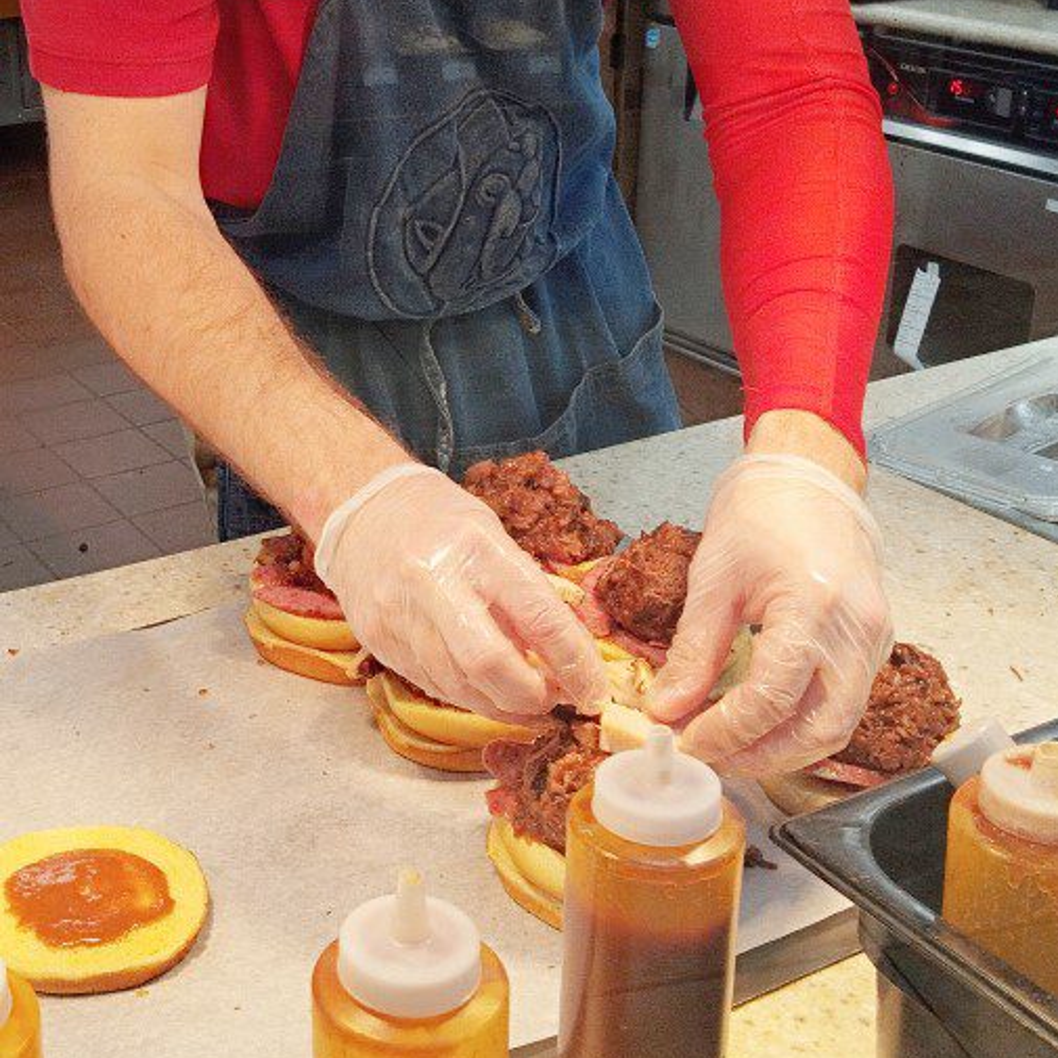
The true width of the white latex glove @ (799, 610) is 0.10 m.
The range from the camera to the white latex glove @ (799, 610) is 1.19 m.
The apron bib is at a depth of 1.51 m.
